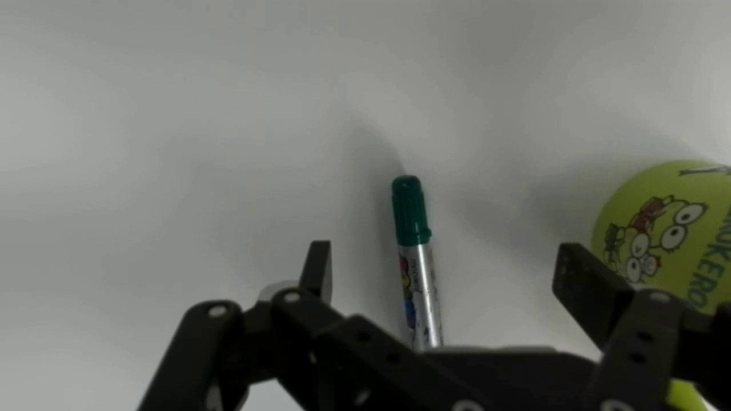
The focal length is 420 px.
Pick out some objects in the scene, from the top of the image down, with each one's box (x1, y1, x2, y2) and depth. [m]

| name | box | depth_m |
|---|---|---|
| yellow-green cup | [591, 161, 731, 410] | 0.167 |
| green marker pen | [392, 175, 443, 352] | 0.208 |

